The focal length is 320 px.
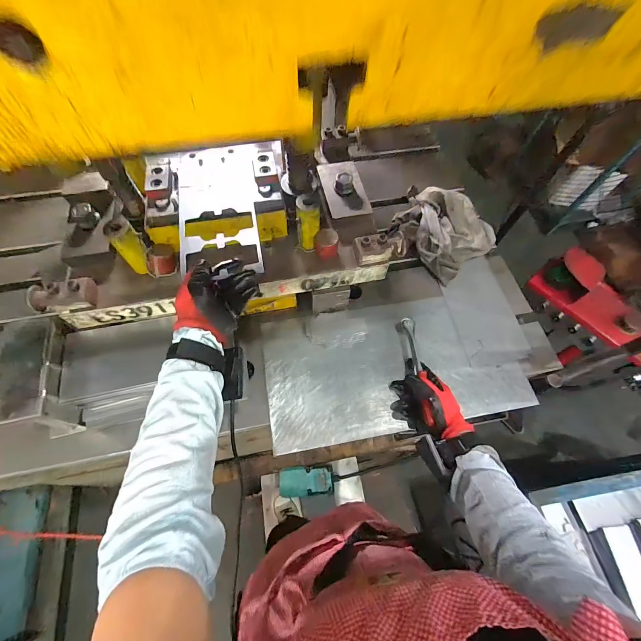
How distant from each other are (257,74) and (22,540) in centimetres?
159.9

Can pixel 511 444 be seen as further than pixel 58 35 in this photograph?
Yes

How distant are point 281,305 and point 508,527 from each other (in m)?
0.494

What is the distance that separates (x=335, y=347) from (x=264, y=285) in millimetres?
187

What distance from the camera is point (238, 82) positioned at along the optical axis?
0.177 m

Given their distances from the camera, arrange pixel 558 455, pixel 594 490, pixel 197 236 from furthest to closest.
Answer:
pixel 558 455
pixel 594 490
pixel 197 236

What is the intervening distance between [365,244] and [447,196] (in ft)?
1.131

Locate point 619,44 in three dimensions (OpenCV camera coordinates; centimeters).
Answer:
(18.8, -17.3, 20.1)

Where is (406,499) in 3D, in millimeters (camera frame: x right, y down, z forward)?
(345, 721, 1286)

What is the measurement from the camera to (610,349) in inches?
38.97

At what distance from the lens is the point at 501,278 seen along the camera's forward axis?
752mm

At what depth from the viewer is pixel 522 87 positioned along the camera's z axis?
211 mm

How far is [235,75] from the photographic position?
6.88 inches

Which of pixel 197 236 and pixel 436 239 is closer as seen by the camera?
pixel 197 236

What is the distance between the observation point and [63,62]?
156 mm

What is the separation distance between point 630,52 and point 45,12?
1.084ft

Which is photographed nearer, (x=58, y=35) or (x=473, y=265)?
(x=58, y=35)

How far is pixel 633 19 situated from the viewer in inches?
7.42

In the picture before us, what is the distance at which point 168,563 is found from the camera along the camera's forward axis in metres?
0.249

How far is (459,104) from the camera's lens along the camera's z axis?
0.216m

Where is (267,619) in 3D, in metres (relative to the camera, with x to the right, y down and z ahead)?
(-0.067, 0.376, 0.403)

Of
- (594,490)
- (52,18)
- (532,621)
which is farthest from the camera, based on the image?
(594,490)

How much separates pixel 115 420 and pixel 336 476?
955 millimetres
